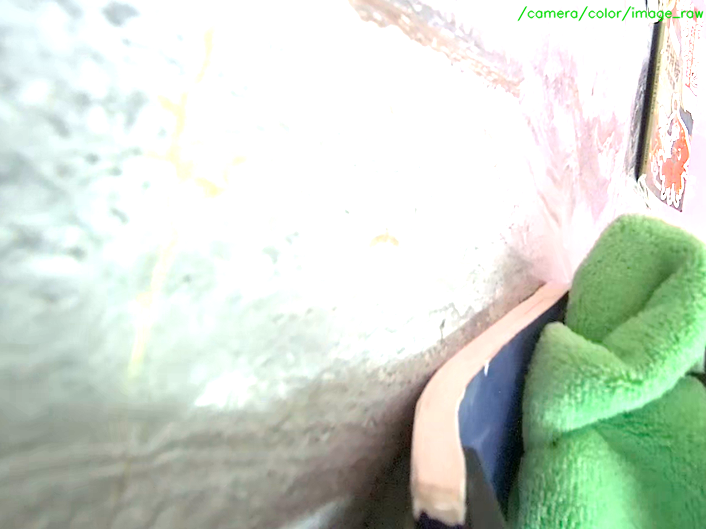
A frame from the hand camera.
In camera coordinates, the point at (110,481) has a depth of 56 millimeters.
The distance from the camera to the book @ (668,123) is 383 millimeters.
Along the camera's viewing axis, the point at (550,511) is 108 millimeters out.
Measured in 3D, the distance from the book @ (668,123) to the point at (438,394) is 462 millimeters.
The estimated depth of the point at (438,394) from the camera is 97 millimeters.
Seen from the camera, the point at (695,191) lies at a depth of 496 millimeters.
